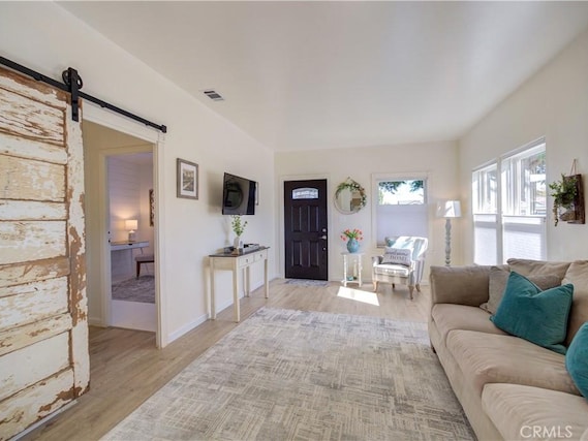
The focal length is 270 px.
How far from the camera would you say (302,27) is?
6.08 ft

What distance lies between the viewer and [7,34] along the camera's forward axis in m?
1.48

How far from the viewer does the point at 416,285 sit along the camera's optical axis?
4.19m

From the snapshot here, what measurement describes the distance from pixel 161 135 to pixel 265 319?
7.47 feet

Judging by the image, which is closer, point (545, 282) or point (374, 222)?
point (545, 282)

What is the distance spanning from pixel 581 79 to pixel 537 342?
1.90 meters

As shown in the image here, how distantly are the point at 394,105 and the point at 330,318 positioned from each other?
8.67ft

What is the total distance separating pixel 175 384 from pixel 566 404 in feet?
7.27

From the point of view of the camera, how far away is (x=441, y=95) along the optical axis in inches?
115

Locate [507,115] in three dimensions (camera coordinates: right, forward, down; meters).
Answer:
(2.38, 2.98, -1.17)

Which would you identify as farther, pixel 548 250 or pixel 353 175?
pixel 353 175

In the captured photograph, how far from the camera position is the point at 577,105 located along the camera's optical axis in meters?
1.98

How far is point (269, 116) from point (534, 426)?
3.51 metres

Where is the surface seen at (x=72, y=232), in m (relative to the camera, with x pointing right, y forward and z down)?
(-1.42, 1.77, 0.08)

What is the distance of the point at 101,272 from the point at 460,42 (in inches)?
162

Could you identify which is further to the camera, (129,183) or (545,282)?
(129,183)

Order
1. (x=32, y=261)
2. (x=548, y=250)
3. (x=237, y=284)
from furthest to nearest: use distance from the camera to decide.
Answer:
(x=237, y=284) → (x=548, y=250) → (x=32, y=261)

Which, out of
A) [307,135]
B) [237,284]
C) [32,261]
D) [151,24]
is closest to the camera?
[32,261]

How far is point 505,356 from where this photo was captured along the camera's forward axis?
1.39 m

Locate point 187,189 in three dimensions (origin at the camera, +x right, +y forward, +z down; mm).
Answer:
(-1146, 2942, -334)

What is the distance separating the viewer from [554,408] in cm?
104

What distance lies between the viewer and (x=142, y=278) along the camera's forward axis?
5587 millimetres

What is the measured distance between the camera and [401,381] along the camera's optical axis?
1.99 metres
